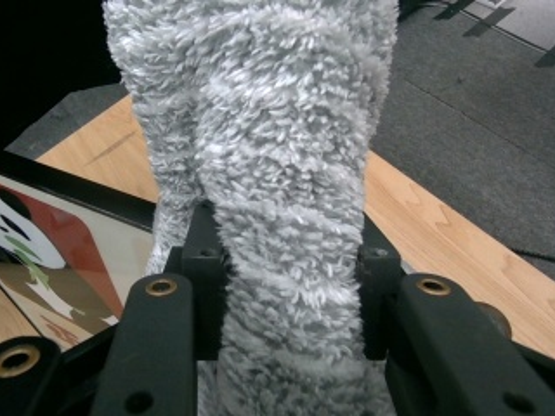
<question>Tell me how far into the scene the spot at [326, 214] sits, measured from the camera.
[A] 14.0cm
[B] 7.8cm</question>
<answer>B</answer>
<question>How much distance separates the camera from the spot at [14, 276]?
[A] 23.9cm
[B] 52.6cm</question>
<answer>A</answer>
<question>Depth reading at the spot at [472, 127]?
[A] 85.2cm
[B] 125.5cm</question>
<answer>B</answer>
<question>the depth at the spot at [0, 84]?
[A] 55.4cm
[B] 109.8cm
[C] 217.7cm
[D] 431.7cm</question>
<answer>B</answer>
